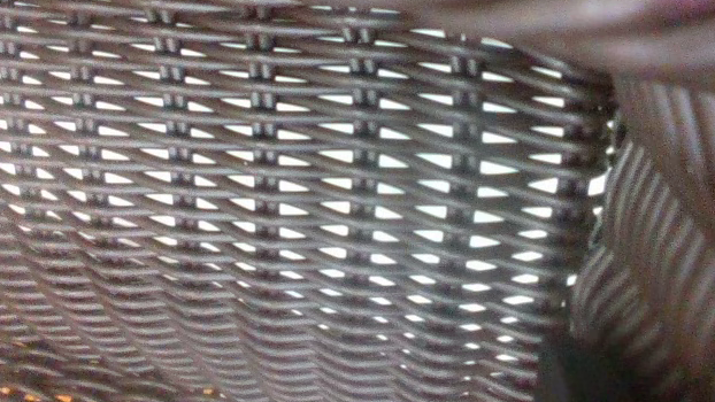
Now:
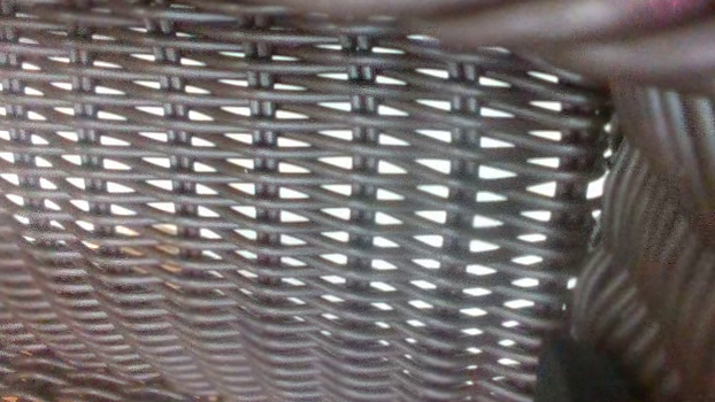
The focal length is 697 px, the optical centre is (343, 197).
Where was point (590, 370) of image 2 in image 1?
on the gripper
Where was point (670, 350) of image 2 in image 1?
on the gripper
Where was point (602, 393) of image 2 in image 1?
on the gripper
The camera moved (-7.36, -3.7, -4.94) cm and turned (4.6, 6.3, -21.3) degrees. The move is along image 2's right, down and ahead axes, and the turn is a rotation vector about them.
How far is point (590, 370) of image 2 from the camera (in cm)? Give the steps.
In image 1: it moves with the camera, so can't triangulate
Depth ~ 10.8 cm
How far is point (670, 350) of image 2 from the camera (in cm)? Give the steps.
In image 1: it moves with the camera, so can't triangulate
Depth ~ 10.1 cm
